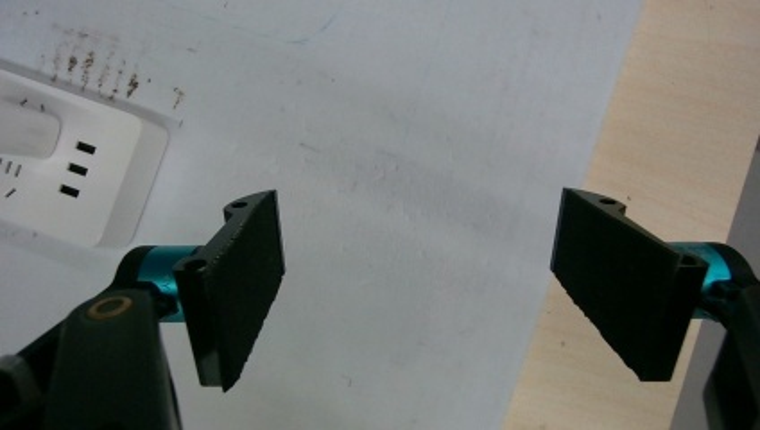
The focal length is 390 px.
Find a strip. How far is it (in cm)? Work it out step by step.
Position in the image: (61, 169)
Edges: (42, 232), (86, 97)
Size in pixels = √((86 − 42)² + (232 − 97)²) = 142 px
True size ≈ 8.6 cm
Depth = focal length × true size ÷ size in pixels = 390 × 8.6 ÷ 142 = 23.6 cm
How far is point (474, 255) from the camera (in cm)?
25.6
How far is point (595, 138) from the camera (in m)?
0.26
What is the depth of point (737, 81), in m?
0.27
